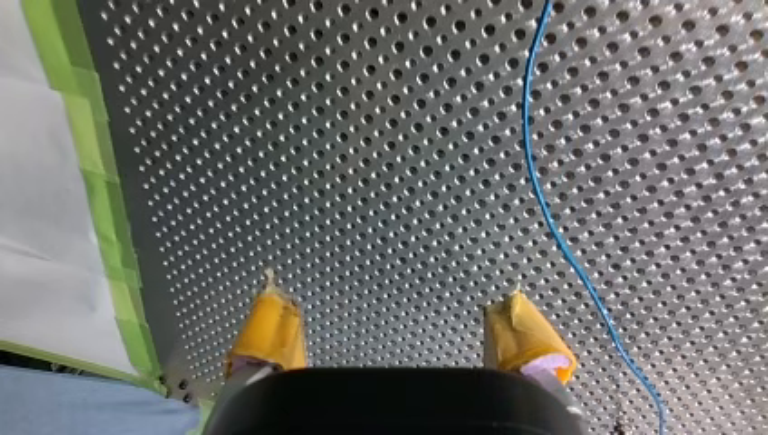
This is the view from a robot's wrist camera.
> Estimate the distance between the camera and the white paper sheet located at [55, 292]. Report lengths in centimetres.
66.8 centimetres
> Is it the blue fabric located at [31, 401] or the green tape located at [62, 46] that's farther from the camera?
the blue fabric
